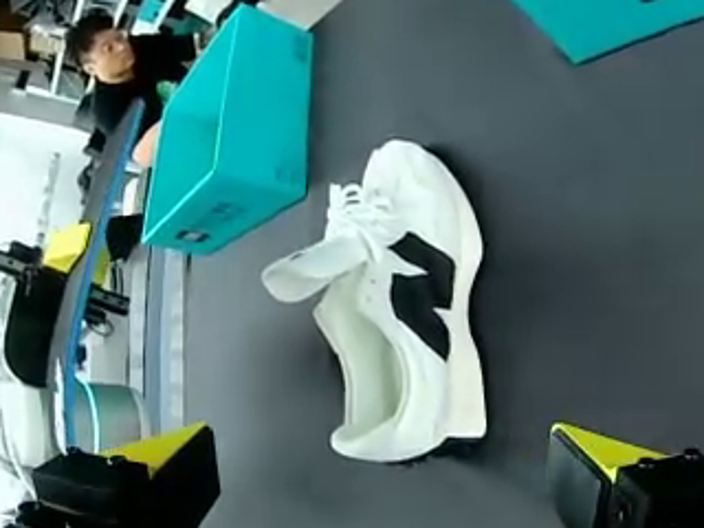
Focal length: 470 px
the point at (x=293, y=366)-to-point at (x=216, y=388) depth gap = 0.197 metres.
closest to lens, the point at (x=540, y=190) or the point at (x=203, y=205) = The point at (x=540, y=190).
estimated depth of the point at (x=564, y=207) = 0.331 metres.
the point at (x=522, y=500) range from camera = 0.317 metres.
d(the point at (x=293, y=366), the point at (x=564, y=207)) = 0.404 metres.
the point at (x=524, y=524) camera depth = 0.310 metres.
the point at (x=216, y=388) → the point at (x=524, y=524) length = 0.619 metres.
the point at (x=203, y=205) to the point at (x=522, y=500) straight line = 0.558 metres.
